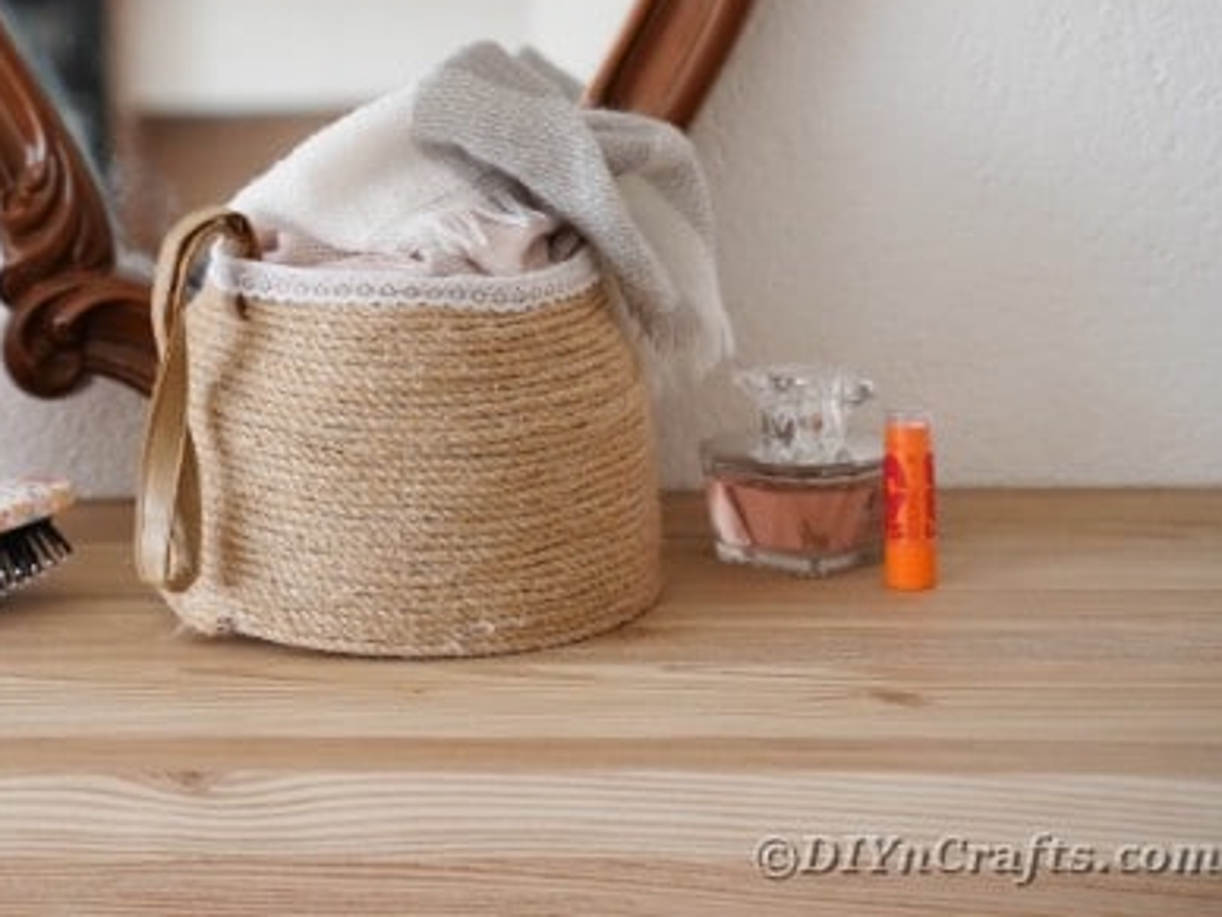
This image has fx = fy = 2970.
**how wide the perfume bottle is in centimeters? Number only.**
7.0

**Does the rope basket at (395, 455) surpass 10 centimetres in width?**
Yes.

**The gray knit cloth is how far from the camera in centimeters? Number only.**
112.5

